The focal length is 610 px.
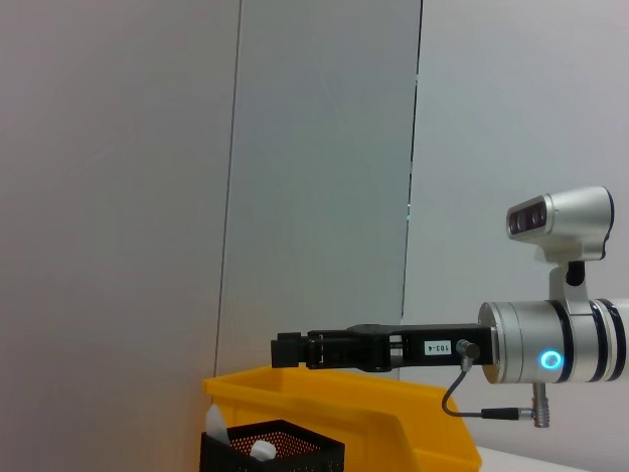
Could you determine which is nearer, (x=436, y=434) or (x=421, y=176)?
(x=436, y=434)

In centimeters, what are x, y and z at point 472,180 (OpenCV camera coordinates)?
(22.6, -7.9, 88.2)

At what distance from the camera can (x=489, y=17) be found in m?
0.885

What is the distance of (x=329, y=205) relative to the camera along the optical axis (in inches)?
29.29

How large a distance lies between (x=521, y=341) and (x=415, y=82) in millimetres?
613

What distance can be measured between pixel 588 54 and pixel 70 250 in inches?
27.35

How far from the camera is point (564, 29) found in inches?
32.77

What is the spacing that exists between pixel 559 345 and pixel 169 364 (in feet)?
1.041

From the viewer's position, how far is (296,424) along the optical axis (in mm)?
502

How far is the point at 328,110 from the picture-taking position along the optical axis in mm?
736

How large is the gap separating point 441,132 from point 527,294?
0.867 ft

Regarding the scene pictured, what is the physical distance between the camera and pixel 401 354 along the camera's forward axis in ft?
1.352

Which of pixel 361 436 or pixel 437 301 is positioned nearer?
pixel 361 436

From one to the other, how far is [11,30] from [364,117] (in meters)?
0.483

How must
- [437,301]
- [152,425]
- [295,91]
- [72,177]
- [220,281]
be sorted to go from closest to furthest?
[72,177] → [152,425] → [220,281] → [295,91] → [437,301]

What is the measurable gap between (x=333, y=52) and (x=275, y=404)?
0.432 m

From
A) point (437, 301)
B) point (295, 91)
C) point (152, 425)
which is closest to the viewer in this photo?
point (152, 425)

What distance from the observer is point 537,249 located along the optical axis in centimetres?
83.4

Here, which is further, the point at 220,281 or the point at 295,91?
the point at 295,91

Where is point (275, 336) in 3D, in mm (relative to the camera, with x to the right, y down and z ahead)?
(-42, 109, 660)

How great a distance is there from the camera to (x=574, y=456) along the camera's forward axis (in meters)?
0.794

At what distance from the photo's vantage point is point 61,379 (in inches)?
17.62

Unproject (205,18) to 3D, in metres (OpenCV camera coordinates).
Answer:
(-0.098, -0.196, 0.557)
